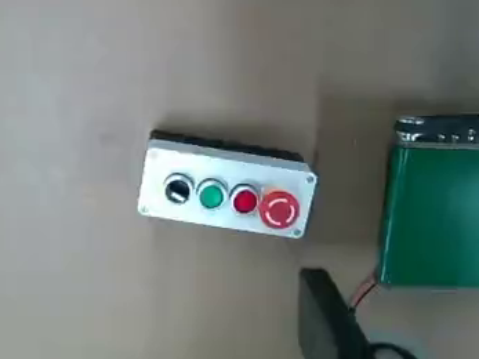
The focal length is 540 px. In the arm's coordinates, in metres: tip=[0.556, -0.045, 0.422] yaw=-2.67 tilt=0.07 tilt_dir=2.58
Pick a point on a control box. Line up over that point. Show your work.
Control box: at (227, 196)
Going straight down, the gripper lands at: (158, 77)
Offset right in the image ≈ 0.066 m
Offset up in the image ≈ -0.108 m
Image right, in the arm's axes = (cos(yaw), sin(yaw)) = (cos(-2.67), sin(-2.67)) = (-0.891, -0.454)
Image up, in the arm's axes = (-sin(yaw), cos(yaw)) = (0.454, -0.891)
Move = offset right × image right + offset up × image up = 0.066 × (-0.891, -0.454) + (-0.108) × (0.454, -0.891) = (-0.108, 0.066) m
Target = tip + move = (0.556, -0.045) + (-0.108, 0.066) = (0.448, 0.021) m
Length of the move = √((-0.108)² + 0.066²) = 0.127 m
Lined up before the move (within 0.02 m)? 0.127 ≥ 0.02, so no
